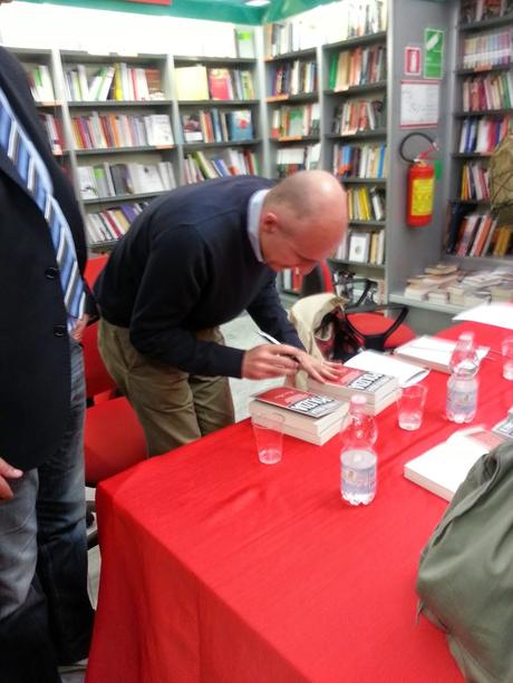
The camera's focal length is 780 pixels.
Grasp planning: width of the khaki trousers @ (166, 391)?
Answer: 1.4 ft
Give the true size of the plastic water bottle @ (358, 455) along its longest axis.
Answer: 0.7 ft
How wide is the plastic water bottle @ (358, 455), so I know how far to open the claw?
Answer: 0.2 ft
